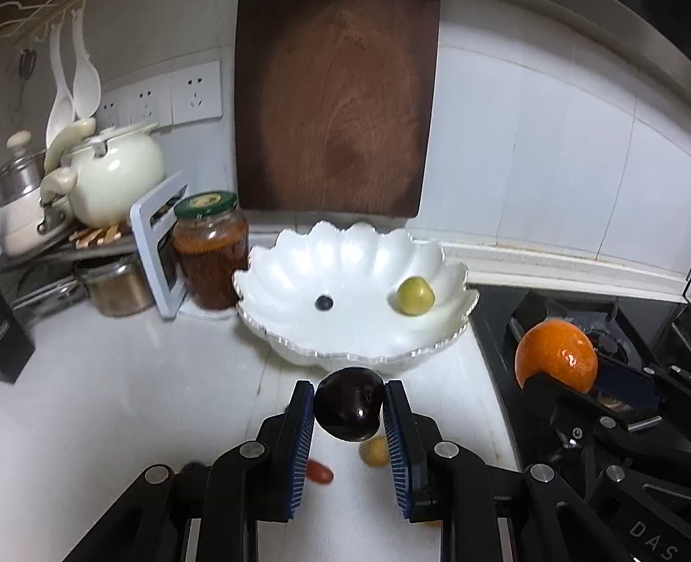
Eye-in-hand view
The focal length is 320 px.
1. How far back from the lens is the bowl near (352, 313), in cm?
40.4 cm
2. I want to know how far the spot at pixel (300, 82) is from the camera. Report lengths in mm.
362 mm
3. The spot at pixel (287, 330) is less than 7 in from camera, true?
no
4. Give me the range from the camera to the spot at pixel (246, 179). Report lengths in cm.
43.6 cm
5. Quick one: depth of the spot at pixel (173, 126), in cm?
41.3 cm
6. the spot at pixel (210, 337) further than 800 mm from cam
no
